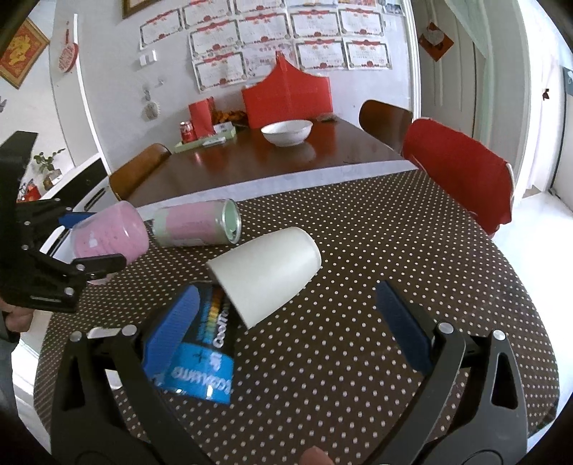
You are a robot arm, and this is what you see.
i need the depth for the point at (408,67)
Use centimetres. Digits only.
97.1
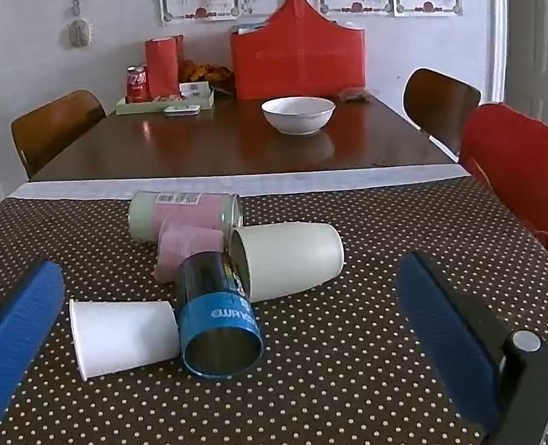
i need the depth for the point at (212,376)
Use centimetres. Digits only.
34.1
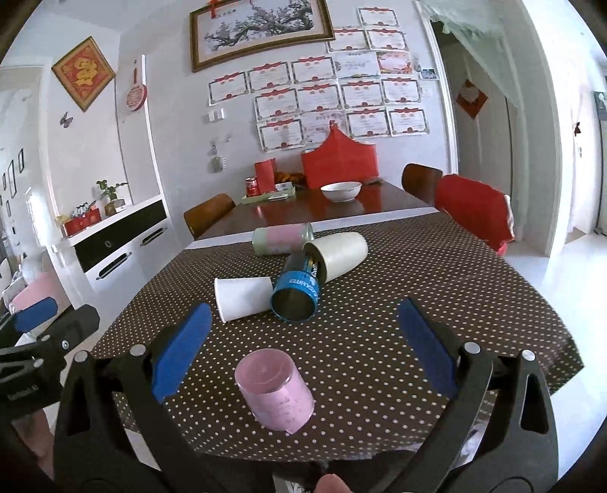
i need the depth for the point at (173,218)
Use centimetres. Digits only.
160.8
